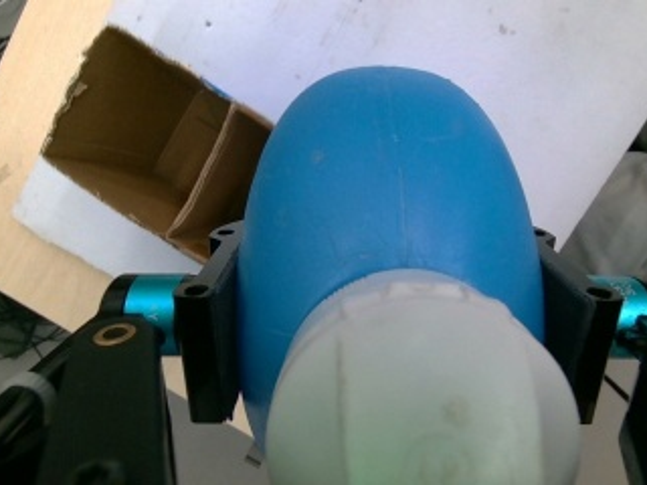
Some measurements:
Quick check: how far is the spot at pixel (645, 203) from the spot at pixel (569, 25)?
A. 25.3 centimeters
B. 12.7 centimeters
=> A
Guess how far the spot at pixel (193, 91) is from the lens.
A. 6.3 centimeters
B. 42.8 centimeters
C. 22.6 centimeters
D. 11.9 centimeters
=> B
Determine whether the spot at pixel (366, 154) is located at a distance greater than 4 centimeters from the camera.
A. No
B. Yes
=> B
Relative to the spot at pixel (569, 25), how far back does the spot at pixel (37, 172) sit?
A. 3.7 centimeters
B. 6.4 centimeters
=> B
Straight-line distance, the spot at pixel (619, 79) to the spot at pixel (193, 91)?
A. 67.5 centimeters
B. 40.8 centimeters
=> B
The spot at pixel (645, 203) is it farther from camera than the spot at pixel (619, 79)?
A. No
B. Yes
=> B
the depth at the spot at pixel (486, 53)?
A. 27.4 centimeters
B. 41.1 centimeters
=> B
